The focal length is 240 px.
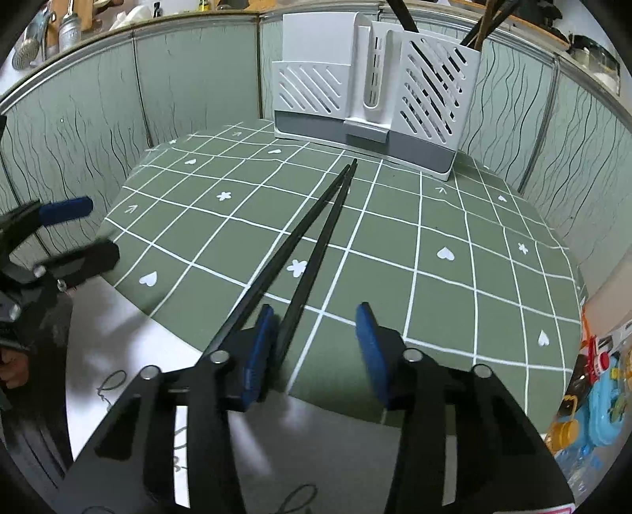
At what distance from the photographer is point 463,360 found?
11.1 cm

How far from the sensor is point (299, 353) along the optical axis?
117 millimetres

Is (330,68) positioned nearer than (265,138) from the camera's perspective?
Yes

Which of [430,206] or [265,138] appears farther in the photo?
[265,138]

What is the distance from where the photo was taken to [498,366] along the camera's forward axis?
10.4 cm

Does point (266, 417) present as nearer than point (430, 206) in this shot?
Yes

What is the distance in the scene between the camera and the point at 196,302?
0.135 meters

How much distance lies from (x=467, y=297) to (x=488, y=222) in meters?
0.113

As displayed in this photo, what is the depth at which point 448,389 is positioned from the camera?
0.210 feet

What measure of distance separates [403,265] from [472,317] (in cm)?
6.0

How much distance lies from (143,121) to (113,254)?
659 millimetres

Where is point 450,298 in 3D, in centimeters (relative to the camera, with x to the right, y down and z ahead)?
(8.9, 3.0, 13.9)

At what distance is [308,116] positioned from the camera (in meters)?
0.273

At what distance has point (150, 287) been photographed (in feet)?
0.458

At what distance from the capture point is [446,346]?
117 mm

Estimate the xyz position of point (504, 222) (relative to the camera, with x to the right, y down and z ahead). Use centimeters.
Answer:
(20.6, -3.3, 20.1)

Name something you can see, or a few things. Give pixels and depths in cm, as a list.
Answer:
- white utensil holder [371,87]: 21.9 cm
- green checked mat [434,285]: 14.6 cm

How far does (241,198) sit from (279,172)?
0.179 ft
